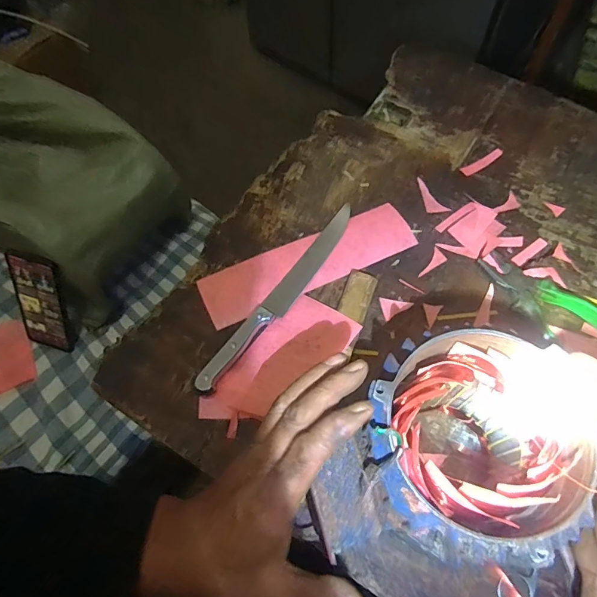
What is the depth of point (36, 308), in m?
0.625
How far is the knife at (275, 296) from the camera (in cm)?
48.7
